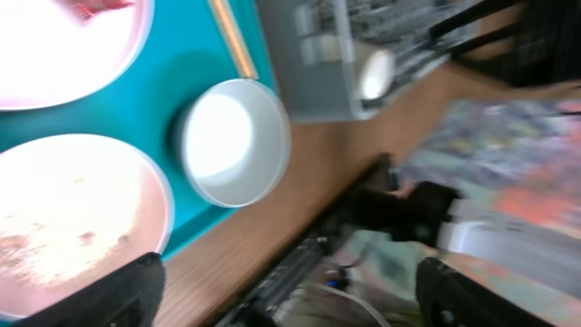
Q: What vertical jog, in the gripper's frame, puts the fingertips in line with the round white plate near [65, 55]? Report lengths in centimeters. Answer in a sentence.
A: The TCP, moving up or down in the tool frame to center on the round white plate near [65, 55], needs to go 5.1 cm up.
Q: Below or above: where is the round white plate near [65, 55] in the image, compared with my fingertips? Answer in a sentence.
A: In the image, the round white plate near [65, 55] is above the fingertips.
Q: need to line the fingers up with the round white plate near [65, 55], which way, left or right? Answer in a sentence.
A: To bring the tool in line with the round white plate near [65, 55], nudge it left.
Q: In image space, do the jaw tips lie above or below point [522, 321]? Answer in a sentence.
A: The jaw tips appear above point [522, 321] in the image.
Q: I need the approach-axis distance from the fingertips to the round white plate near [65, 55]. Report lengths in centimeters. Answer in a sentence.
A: The approach-axis offset between the TCP and the round white plate near [65, 55] is 14.8 cm.
